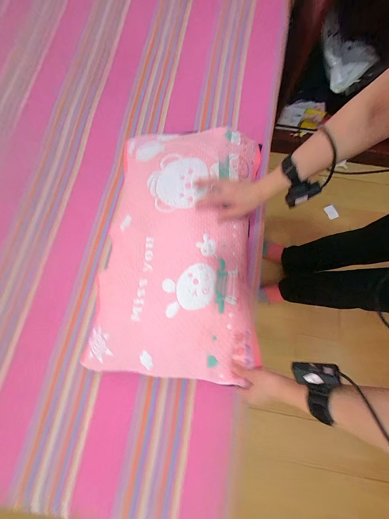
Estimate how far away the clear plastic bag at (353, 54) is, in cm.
84.6
